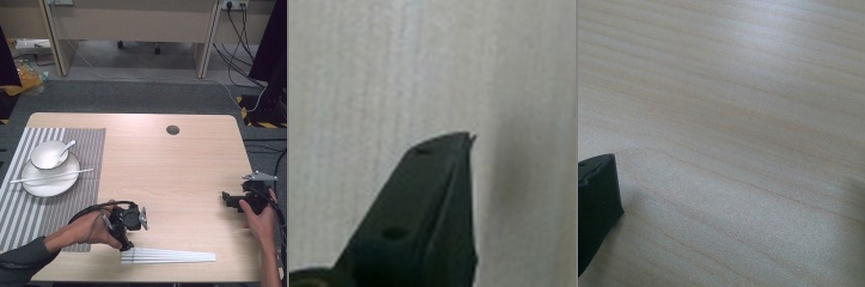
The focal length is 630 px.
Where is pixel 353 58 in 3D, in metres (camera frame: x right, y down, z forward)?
(-0.015, -0.017, 0.132)

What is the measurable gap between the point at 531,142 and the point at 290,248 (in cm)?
5.5

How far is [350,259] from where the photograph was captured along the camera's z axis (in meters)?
0.073

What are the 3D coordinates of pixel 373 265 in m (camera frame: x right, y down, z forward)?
(-0.006, 0.014, 0.072)

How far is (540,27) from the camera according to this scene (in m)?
0.123

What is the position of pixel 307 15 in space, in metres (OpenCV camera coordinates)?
(-0.024, -0.026, 0.133)

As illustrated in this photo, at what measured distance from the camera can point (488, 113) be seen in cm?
12.7

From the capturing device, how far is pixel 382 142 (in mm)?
132

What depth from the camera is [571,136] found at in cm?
12.3

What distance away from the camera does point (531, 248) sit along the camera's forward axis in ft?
0.417

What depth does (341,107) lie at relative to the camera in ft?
0.436

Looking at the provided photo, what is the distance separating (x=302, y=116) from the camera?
135mm

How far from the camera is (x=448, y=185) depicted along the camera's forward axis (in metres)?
0.085
